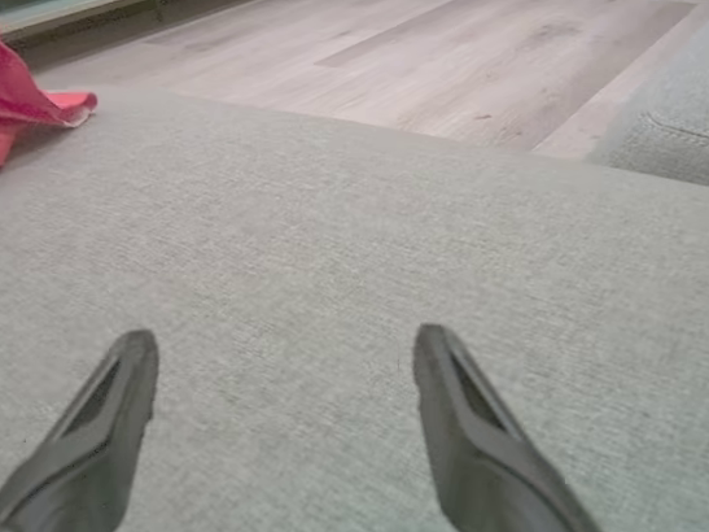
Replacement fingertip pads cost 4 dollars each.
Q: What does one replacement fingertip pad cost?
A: One pad costs 4 dollars.
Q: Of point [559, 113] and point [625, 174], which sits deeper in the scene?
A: Point [559, 113], it's more distant.
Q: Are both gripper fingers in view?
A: Yes, both are visible.
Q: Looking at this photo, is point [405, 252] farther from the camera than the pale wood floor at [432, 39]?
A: nope
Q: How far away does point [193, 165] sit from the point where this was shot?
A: It's 12.2 inches away.
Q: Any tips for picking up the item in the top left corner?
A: Pinch a loose edge gently.
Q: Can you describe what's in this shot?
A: Two gripper fingers hover over a grey fabric surface, with a bit of pinkish-red material at the left and pale wood flooring behind.
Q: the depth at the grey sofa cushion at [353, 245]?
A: Looks like 9.0 inches.
